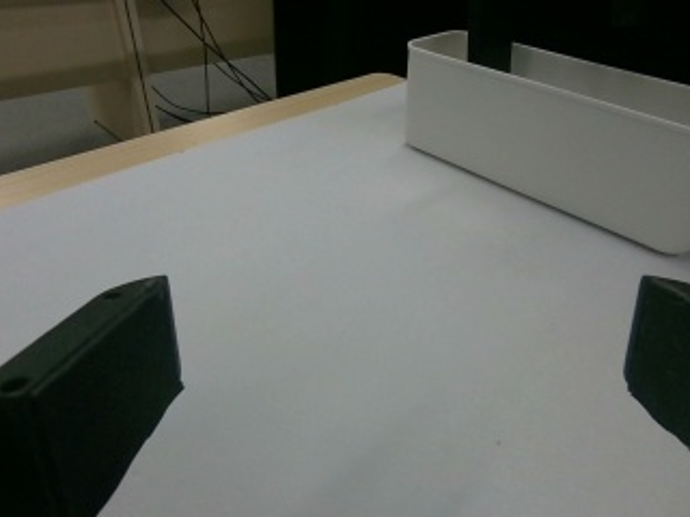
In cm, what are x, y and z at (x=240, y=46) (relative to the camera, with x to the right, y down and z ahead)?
(-37.8, -77.1, 170.9)

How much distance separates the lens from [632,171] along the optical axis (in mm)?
320

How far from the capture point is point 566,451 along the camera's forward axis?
0.701 feet

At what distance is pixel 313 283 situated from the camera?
299mm

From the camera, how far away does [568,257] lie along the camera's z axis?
335 mm

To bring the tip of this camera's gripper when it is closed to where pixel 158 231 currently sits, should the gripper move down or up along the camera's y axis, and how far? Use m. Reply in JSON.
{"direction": "up", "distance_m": 0.026}

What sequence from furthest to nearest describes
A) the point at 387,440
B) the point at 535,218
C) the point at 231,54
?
the point at 231,54
the point at 535,218
the point at 387,440

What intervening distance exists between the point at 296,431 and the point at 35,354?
0.166 meters

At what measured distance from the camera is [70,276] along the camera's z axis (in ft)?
0.949

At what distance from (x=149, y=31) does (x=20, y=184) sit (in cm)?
136.4

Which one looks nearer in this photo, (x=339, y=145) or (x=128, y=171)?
(x=128, y=171)

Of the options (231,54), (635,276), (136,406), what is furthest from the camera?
(231,54)

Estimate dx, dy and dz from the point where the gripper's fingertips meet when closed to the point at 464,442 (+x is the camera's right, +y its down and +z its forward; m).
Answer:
(0.041, 0.078, 0.102)

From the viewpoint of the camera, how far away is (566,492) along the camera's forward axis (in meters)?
0.198

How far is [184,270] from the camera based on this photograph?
30.0 centimetres

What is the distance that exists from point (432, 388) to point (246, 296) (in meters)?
0.122

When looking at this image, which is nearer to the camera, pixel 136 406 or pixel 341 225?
pixel 136 406

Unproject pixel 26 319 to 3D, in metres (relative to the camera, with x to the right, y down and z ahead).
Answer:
(-0.173, 0.033, 0.260)

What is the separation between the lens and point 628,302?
300mm

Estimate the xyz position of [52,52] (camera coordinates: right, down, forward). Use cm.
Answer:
(-86.3, -61.0, 141.0)

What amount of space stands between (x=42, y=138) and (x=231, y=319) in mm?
2030

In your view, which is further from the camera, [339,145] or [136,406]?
[339,145]

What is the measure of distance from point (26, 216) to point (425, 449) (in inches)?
12.32

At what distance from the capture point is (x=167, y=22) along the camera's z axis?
1538 mm

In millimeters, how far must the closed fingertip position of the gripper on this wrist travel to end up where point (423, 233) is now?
243

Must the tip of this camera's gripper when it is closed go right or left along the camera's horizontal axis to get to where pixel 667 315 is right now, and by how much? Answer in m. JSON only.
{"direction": "right", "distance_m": 0.044}

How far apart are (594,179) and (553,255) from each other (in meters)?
0.066
